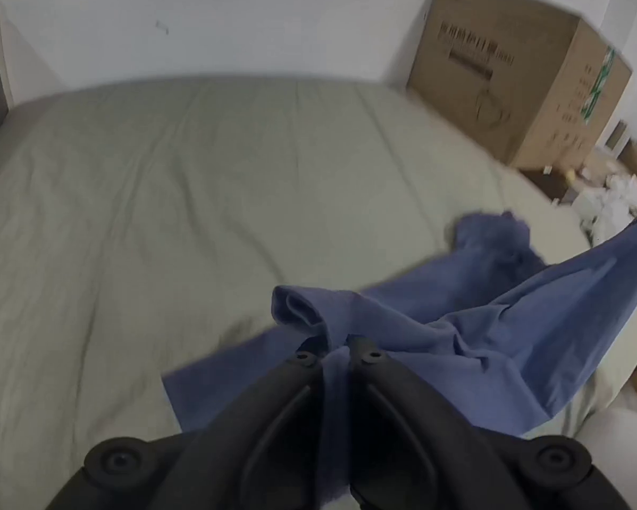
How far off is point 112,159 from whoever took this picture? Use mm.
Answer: around 466 millimetres
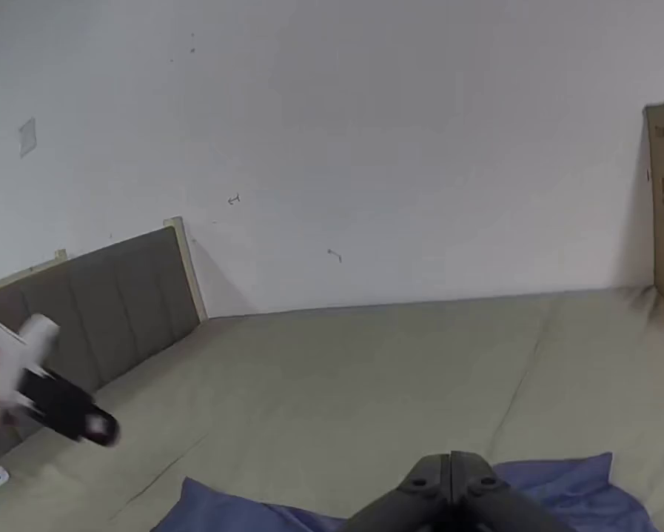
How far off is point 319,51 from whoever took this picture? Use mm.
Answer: around 1149 millimetres
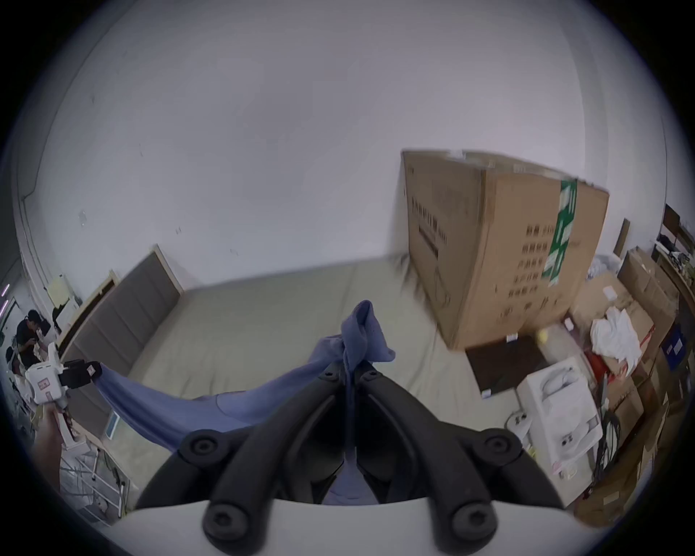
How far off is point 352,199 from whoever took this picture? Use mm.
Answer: around 879 millimetres
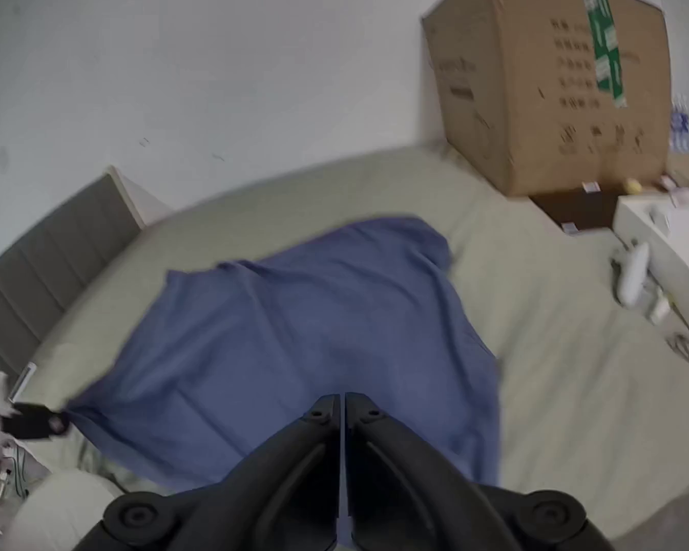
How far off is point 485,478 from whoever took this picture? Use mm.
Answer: around 190 millimetres
